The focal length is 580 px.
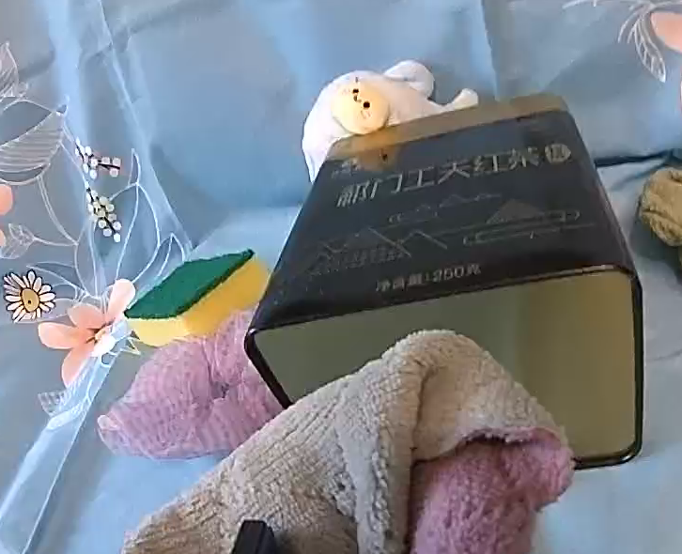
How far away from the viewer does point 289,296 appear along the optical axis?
185 mm

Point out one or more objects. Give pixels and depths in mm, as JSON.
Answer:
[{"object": "white plush toy", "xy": [379, 104], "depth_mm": 277}, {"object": "beige-and-pink knitted cloth", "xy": [379, 456], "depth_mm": 104}, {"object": "dark tin box", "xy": [463, 269], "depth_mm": 163}]

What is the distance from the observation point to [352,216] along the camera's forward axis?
8.30 inches

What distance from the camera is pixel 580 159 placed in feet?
0.628

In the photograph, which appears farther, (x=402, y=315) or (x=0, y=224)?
(x=0, y=224)

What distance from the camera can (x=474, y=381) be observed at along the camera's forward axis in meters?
0.113

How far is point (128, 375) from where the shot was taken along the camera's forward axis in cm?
34.7

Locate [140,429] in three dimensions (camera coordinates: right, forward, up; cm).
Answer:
(-8.2, 21.8, -5.9)

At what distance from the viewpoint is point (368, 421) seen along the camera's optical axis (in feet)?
0.361

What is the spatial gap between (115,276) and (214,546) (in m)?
0.407

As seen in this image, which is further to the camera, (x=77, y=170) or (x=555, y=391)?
(x=77, y=170)

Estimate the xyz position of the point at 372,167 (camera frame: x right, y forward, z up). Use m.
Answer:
(0.013, 0.242, 0.047)

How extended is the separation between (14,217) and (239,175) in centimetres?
21.8

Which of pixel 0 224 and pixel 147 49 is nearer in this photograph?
pixel 147 49

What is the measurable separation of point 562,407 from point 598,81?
0.723 feet

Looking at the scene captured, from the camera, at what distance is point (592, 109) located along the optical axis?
12.38 inches

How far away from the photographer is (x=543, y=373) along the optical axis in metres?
0.169

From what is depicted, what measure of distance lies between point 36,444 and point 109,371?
0.084m
